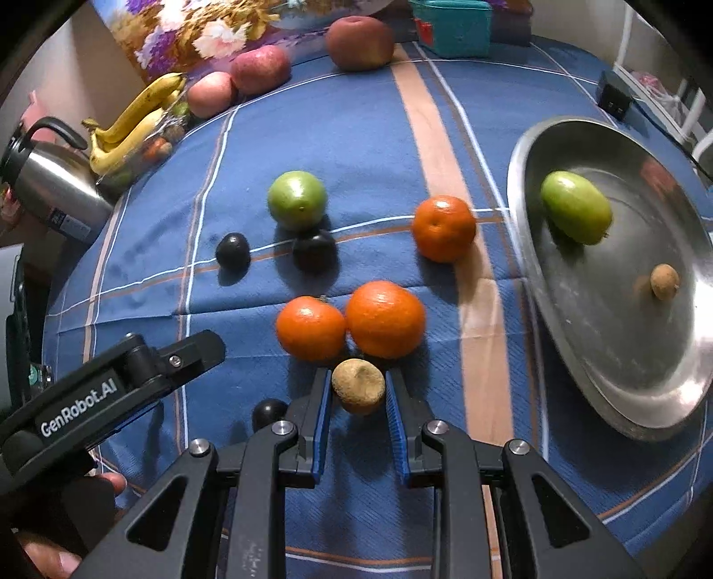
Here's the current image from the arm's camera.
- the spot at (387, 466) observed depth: 128 millimeters
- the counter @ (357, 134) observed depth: 188 millimeters
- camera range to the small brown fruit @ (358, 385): 115 millimeters
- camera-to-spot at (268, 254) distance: 180 millimeters
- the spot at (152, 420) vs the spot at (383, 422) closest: the spot at (383, 422)
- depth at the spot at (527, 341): 127 millimeters
